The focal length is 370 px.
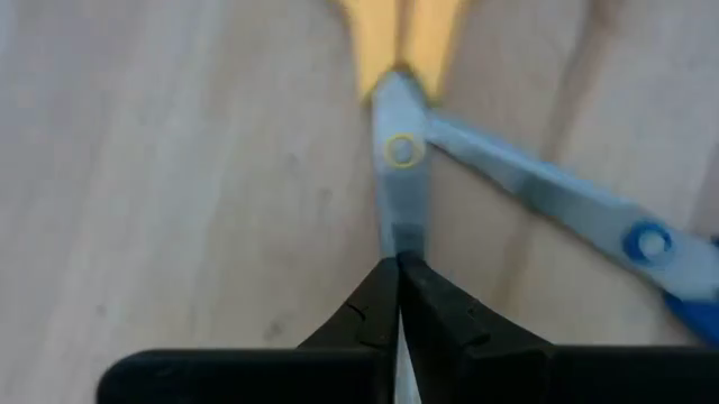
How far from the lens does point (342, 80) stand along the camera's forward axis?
11.0cm

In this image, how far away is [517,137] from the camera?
0.105 meters

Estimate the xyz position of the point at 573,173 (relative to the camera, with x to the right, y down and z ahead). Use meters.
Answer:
(0.061, -0.009, 0.104)

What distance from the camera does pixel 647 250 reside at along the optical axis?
10.0 centimetres

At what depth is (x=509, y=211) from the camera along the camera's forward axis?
107 millimetres

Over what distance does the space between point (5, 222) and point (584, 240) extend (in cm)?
19.1

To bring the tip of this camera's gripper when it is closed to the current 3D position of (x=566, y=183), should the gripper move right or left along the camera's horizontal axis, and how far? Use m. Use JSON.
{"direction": "right", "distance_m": 0.047}

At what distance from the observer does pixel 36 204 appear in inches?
4.91

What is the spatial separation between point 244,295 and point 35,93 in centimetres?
9.9

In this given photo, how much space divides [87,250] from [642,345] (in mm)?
179

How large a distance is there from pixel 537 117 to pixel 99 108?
5.48 inches

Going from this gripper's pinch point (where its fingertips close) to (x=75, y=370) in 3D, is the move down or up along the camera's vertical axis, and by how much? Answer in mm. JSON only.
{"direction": "down", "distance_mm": 39}

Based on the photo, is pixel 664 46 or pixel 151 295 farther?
pixel 151 295

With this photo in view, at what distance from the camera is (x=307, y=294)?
115 millimetres

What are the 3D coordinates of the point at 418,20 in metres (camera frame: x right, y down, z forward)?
(0.016, -0.053, 0.104)

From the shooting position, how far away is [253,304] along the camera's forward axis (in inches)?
4.62

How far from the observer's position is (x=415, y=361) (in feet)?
0.294

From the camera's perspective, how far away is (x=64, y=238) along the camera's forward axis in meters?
0.124

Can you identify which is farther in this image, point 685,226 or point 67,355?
point 67,355

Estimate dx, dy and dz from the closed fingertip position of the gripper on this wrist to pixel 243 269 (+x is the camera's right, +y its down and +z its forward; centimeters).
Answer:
(-4.9, 0.2, 0.8)

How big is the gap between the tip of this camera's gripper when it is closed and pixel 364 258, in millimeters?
10

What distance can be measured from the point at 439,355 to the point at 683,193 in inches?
3.44

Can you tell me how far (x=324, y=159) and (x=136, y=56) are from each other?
0.234 ft

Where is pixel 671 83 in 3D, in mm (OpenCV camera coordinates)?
(86, -34, 100)
